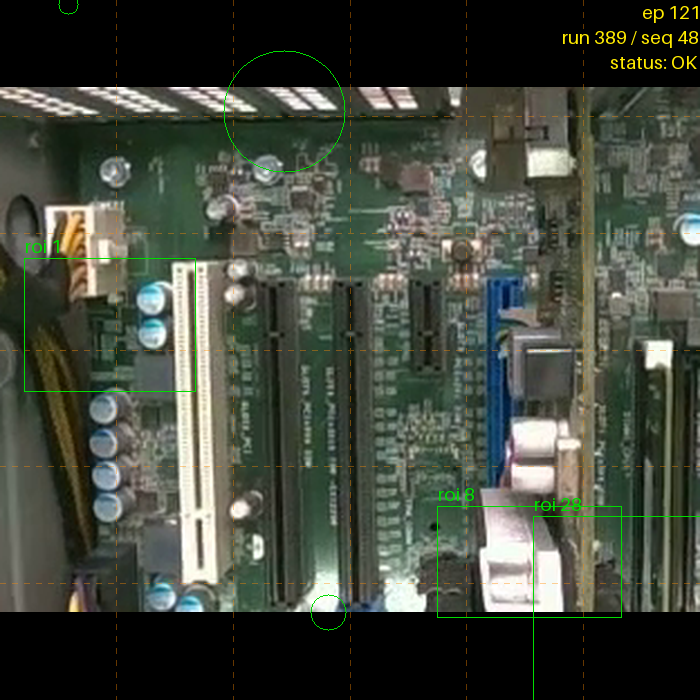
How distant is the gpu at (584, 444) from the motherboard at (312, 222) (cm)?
around 13 centimetres

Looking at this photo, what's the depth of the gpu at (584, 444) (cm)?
around 12 centimetres

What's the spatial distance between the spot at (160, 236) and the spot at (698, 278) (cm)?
around 15 centimetres

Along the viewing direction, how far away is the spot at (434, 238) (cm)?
around 24 centimetres

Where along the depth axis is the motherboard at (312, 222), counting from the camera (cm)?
around 24 centimetres

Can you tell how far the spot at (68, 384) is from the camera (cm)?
around 24 centimetres

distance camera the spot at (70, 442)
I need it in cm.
around 25 centimetres

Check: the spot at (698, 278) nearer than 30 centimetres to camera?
yes

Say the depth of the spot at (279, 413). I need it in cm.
around 25 centimetres

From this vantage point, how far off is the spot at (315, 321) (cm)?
around 24 centimetres

